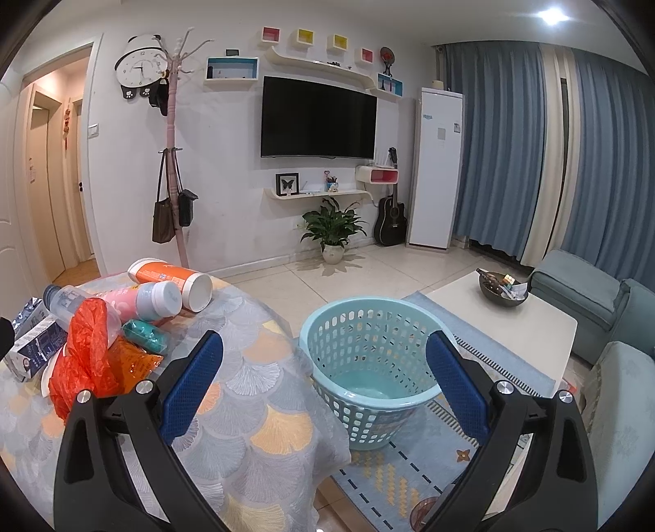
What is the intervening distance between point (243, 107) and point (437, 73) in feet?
7.933

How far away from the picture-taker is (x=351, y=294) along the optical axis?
173.6 cm

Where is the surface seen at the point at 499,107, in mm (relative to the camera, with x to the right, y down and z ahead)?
(1763, -1629, 1734)

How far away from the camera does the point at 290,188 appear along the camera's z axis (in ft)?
6.155

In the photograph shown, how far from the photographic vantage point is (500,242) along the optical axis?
217.7 centimetres

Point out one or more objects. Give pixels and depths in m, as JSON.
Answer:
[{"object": "perforated light-blue plastic basket", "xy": [369, 364], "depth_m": 0.550}]

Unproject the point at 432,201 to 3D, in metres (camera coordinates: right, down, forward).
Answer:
(1.061, -0.658, 2.343)

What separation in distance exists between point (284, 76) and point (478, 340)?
202.3 cm

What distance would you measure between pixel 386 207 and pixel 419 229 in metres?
0.428

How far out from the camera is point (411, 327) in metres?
0.479

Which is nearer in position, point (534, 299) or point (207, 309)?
point (207, 309)

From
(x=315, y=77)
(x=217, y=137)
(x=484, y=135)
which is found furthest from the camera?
(x=484, y=135)

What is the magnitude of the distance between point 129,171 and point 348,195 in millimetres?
1815

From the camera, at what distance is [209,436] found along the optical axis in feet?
0.518

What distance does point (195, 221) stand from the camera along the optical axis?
158.0cm

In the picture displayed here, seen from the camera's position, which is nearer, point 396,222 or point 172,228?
point 172,228

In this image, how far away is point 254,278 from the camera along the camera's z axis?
1.871 metres

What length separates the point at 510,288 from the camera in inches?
36.29
